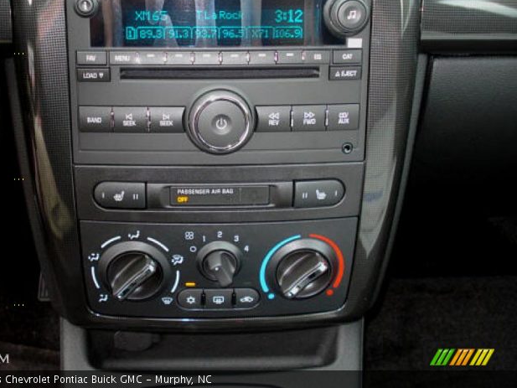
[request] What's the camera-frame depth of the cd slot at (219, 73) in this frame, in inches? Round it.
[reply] Looks like 29 inches.
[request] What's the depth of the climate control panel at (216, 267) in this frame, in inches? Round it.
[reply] Looks like 30 inches.
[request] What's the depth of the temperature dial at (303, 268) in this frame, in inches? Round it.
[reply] Looks like 31 inches.
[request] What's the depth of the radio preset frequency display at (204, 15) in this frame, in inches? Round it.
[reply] Looks like 29 inches.
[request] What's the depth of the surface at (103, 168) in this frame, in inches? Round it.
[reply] Looks like 30 inches.
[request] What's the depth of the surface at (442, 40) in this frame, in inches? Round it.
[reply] Looks like 30 inches.
